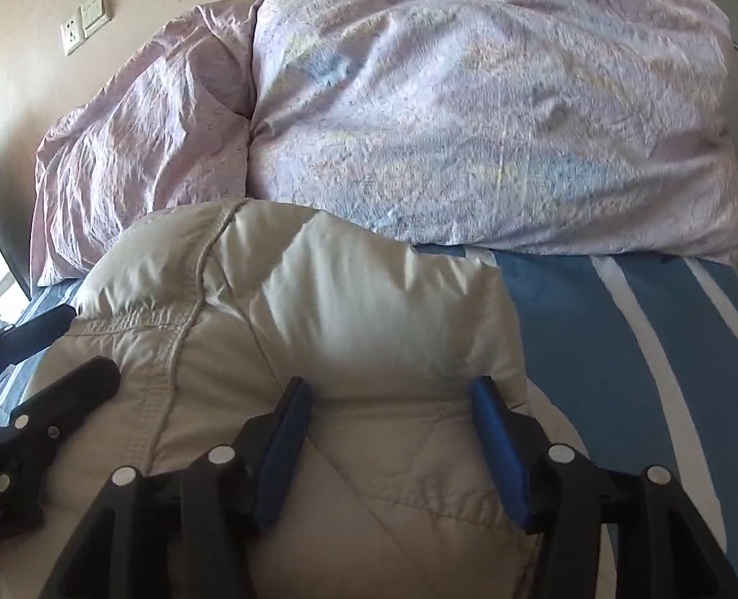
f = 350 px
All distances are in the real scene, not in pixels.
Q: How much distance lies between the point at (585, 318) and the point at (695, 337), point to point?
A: Around 11.5 cm.
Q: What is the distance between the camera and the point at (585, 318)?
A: The camera is 24.8 cm from the point at (585, 318).
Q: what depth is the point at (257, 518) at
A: Around 6.2 cm.
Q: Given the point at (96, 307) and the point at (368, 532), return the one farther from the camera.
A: The more distant is the point at (96, 307).
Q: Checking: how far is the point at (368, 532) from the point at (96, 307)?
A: Roughly 15.7 cm.
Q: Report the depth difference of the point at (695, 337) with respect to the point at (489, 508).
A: Approximately 12.0 cm.
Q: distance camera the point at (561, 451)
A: It's roughly 6.9 cm from the lens.
